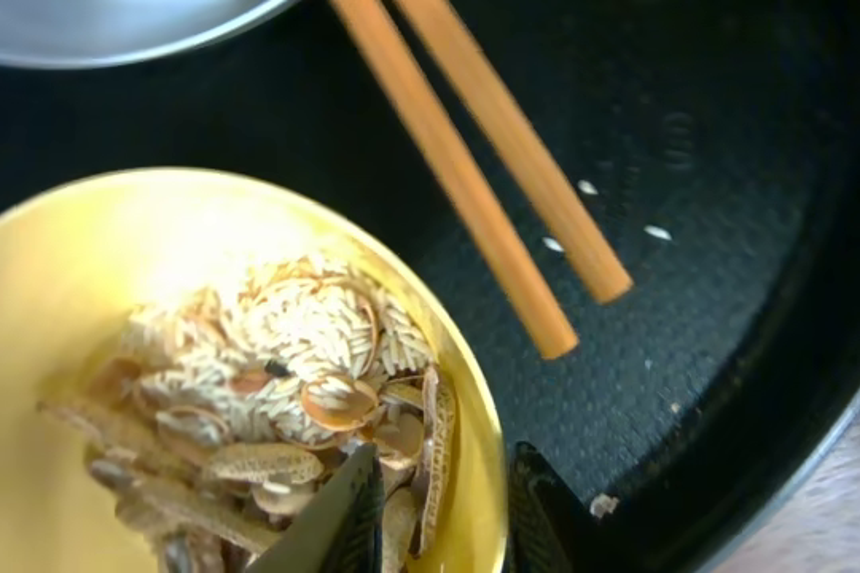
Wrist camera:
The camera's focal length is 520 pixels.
Figure out the distance from the fingertips to the bowl seen at (132, 253). Roughly is fine. Spell it out.
Eight centimetres

gripper pushed 2 centimetres where it points... still short of the scraps seen at (292, 366)? (yes/no)
Yes

For a straight-on approach to the scraps seen at (292, 366), what lateral and vertical repositioning does the gripper need first? Roughly is fine. Spell it out.
Four centimetres left, zero centimetres up

